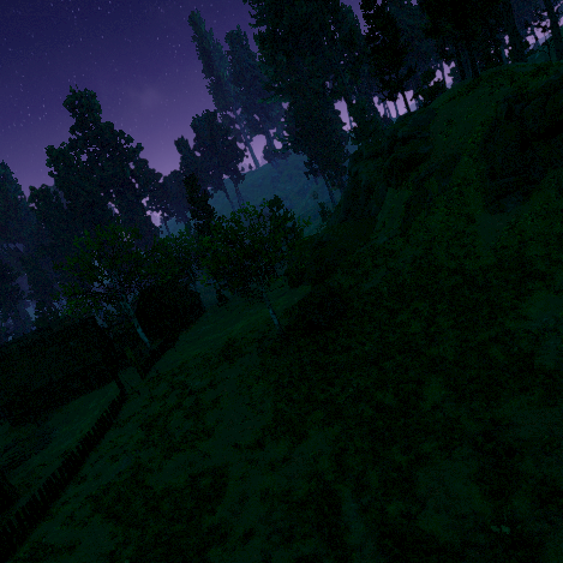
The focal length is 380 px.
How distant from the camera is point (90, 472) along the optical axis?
22.9 m

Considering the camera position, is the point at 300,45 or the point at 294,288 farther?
the point at 300,45

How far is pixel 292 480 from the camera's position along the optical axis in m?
15.5

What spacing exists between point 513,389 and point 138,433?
22551 mm

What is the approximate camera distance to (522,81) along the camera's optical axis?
27.9 m

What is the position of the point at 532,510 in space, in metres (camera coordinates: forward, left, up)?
(10.04, -6.61, -6.10)

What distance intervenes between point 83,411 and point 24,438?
23.9ft

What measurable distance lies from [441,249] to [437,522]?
19.4 metres

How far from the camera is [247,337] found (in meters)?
36.1

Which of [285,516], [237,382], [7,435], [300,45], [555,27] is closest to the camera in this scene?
[285,516]

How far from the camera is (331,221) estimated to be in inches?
2155

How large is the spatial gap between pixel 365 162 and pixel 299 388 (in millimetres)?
38724

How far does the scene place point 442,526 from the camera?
1061cm

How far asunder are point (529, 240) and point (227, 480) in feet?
64.0

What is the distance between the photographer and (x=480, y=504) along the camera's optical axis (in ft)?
35.3

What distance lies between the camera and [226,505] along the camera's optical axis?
1594cm

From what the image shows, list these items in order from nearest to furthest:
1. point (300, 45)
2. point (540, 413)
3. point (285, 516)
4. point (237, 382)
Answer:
1. point (540, 413)
2. point (285, 516)
3. point (237, 382)
4. point (300, 45)

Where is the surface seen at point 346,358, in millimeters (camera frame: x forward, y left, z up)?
(21840, -3637, -4471)

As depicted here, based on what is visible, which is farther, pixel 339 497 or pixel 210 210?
pixel 210 210

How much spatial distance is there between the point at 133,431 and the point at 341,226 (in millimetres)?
29433

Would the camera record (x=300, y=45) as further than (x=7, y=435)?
Yes

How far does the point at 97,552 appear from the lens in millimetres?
15250

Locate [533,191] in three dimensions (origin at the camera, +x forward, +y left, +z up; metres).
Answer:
(23.22, -14.31, 5.00)
